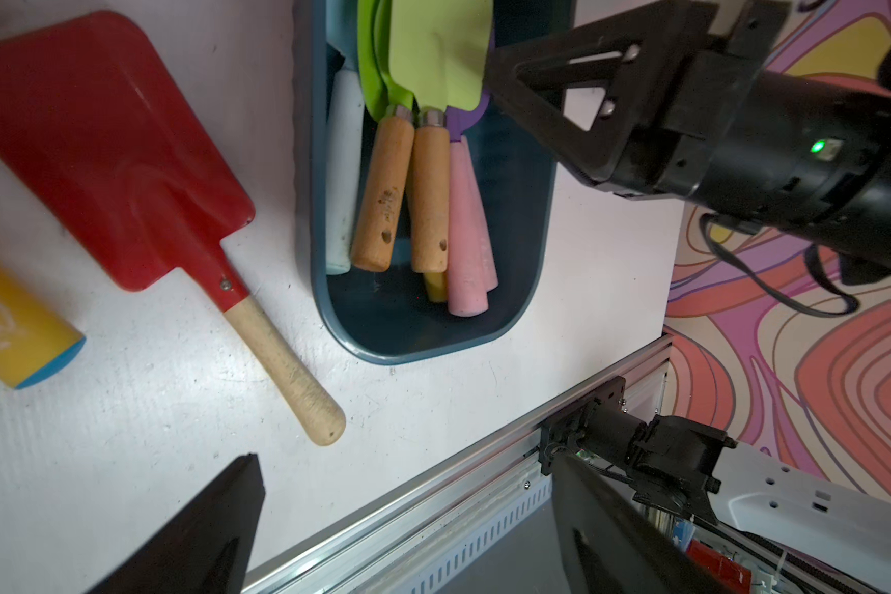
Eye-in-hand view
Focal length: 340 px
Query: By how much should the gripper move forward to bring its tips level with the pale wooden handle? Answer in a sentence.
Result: That'd be 8 centimetres.
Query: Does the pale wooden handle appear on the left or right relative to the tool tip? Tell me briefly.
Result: Left, judging by the image.
